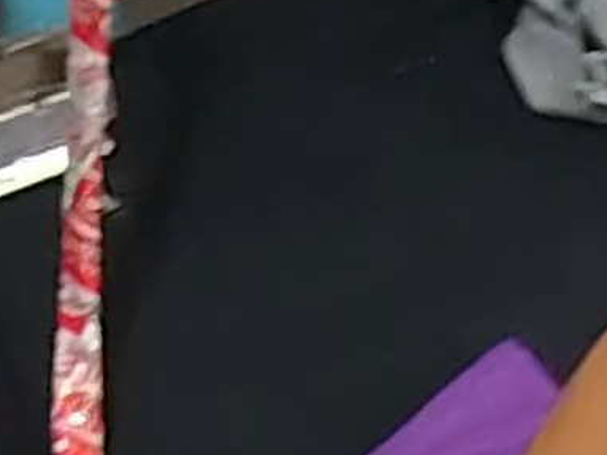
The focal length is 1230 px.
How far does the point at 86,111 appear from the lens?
0.764 meters

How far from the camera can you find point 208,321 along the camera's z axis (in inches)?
42.07

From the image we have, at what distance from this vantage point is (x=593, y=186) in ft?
3.591

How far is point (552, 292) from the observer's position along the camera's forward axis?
107.0 cm

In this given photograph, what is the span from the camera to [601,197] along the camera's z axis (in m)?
1.083

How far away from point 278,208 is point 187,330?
177 millimetres

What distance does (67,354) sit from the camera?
2.512 feet

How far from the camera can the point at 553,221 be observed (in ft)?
3.555

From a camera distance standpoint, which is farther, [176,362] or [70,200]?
[176,362]

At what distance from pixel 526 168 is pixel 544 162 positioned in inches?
0.67

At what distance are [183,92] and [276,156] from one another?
0.123 metres

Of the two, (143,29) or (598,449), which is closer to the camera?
(598,449)

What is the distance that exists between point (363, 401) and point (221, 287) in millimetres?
163

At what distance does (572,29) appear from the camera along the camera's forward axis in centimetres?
117.1

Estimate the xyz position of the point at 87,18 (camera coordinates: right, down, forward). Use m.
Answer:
(-0.129, -0.126, 0.758)

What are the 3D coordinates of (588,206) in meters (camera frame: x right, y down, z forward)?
(0.254, -0.018, 1.081)

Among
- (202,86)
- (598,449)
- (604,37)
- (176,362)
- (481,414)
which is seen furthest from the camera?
(202,86)

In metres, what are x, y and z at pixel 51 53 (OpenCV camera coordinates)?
(-0.231, -0.160, 1.157)

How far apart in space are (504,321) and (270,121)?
337mm

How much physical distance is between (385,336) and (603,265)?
199 mm

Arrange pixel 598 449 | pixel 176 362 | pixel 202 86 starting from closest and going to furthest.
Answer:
pixel 598 449, pixel 176 362, pixel 202 86

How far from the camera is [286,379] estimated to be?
1.051 m

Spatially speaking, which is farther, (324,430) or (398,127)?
(398,127)
